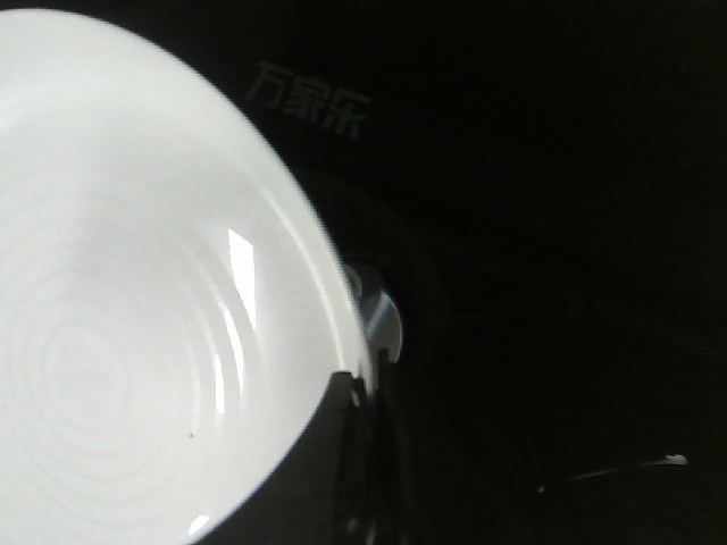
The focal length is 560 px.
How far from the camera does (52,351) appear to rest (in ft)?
0.494

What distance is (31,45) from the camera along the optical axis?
0.137 meters

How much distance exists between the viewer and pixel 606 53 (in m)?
0.172

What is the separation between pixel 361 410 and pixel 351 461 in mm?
16

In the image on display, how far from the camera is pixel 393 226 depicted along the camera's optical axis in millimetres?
183

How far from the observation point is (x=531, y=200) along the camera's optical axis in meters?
0.174

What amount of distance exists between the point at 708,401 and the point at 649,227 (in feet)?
0.168

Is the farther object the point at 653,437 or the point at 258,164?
the point at 653,437

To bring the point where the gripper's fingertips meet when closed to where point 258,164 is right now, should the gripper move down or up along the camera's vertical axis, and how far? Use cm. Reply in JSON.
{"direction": "up", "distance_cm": 5.6}

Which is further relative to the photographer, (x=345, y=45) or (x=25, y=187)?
(x=345, y=45)

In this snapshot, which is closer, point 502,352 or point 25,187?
point 25,187

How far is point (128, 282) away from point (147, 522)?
0.064 metres

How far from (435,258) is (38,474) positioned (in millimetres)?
130

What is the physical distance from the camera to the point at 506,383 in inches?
6.82

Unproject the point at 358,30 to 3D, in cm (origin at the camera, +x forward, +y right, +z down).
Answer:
(19.0, -0.1, -7.8)

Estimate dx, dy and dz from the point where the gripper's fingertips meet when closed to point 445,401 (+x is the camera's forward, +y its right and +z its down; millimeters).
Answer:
(60, 24, 13)

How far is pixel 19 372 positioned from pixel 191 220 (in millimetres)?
64

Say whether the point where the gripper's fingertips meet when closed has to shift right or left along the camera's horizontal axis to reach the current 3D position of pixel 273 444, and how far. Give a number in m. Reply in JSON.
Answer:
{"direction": "left", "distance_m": 0.025}

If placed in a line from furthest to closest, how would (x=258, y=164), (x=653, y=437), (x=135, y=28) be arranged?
(x=135, y=28)
(x=653, y=437)
(x=258, y=164)

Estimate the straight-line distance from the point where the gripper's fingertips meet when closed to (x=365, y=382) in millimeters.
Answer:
14

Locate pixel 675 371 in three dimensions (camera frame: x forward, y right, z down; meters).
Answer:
(0.161, 0.090, 0.032)

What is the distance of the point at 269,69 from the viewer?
0.199 m

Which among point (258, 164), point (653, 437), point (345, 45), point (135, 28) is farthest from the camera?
point (135, 28)

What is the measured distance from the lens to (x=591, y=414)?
0.545ft

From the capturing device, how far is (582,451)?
166 millimetres

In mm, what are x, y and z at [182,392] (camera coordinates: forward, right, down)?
(146, -46, 35)
